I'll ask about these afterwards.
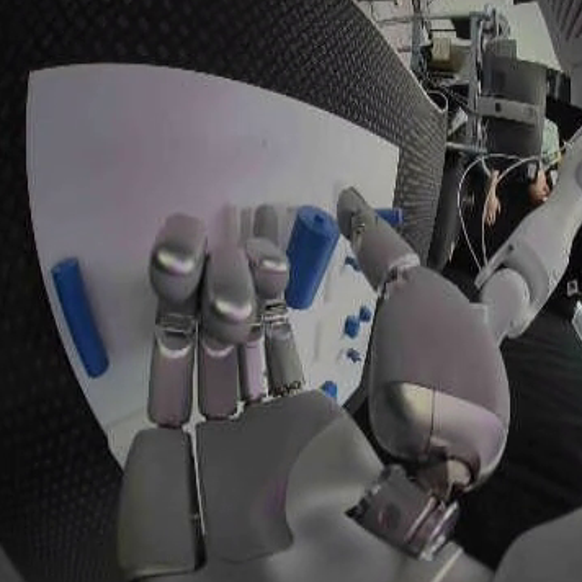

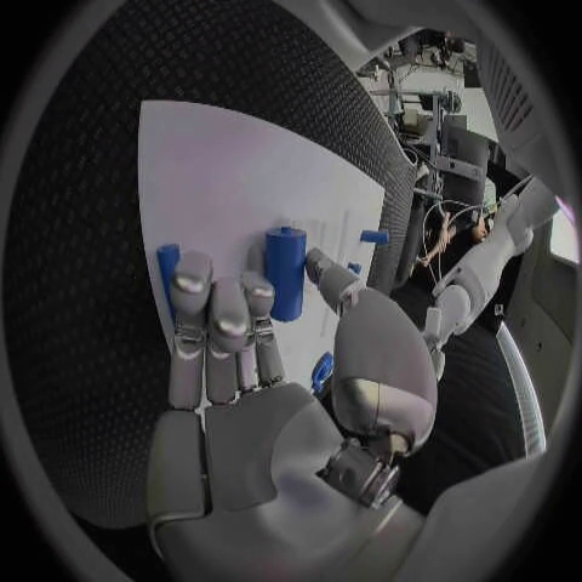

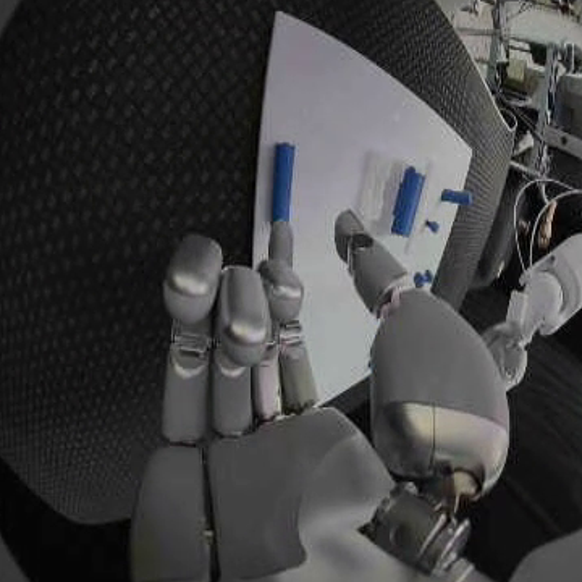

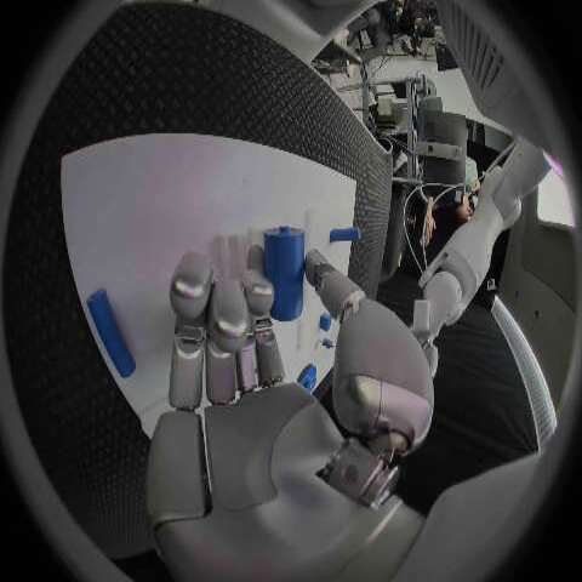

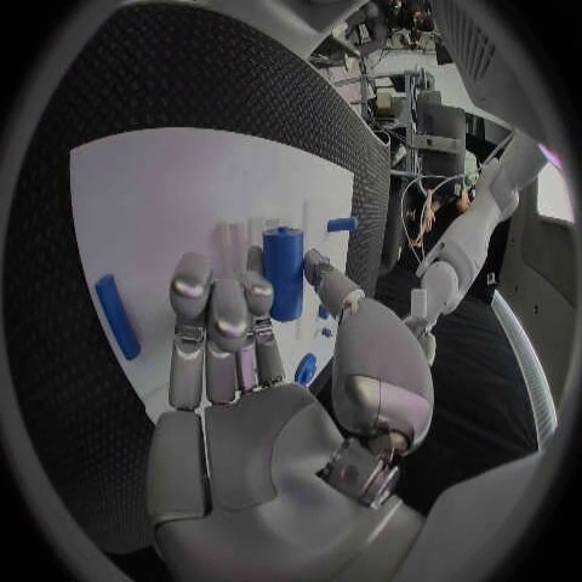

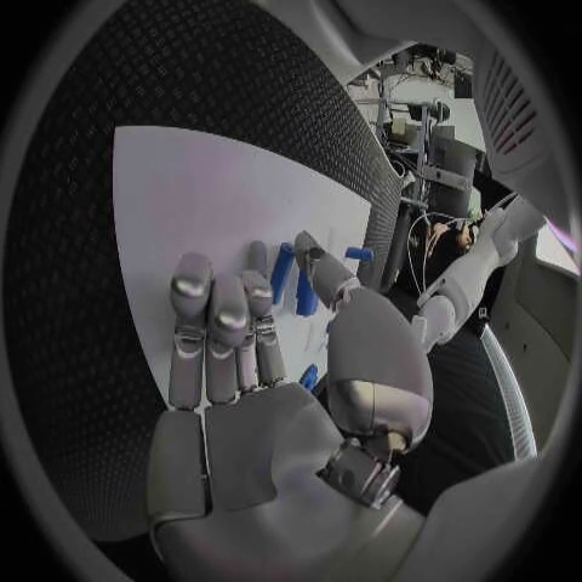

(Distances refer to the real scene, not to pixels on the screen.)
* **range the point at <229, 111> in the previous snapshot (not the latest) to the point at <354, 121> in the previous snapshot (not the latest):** 0.289 m
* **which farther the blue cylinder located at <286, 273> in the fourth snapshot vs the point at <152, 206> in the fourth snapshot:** The blue cylinder located at <286, 273> in the fourth snapshot
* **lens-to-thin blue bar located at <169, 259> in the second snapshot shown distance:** 0.081 m
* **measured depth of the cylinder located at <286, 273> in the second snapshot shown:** 0.138 m
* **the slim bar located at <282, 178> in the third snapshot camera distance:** 0.144 m
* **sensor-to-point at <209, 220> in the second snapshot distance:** 0.107 m
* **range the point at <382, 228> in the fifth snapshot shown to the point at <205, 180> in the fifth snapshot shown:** 0.644 m
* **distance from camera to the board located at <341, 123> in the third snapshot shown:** 0.162 m
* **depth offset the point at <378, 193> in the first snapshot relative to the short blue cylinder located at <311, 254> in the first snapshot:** 0.112 m
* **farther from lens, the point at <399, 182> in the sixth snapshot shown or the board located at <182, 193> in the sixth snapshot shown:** The point at <399, 182> in the sixth snapshot shown
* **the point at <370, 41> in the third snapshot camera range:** 0.136 m
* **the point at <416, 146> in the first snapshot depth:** 0.336 m
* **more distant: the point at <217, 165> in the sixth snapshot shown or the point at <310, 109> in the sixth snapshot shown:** The point at <310, 109> in the sixth snapshot shown
